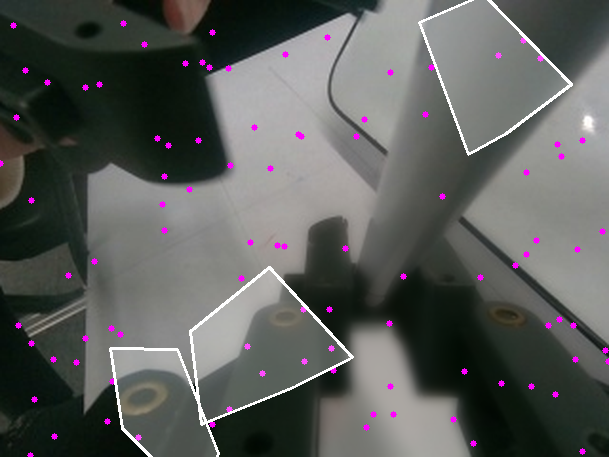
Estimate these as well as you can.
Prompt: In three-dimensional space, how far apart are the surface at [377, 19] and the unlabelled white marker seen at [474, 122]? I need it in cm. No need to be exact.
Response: Around 25 centimetres

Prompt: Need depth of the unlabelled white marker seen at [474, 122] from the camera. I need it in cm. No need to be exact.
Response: Around 4 centimetres

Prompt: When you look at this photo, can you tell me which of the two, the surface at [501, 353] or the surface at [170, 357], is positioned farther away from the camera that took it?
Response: The surface at [170, 357]

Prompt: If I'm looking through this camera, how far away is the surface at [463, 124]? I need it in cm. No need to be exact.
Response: Around 4 centimetres

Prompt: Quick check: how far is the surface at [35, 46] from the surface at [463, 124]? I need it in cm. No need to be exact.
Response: Around 10 centimetres

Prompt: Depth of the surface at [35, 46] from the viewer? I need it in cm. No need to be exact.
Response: Around 9 centimetres

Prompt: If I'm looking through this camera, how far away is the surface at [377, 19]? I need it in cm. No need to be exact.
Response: Around 26 centimetres

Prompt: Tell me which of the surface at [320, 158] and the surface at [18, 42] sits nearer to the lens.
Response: The surface at [18, 42]

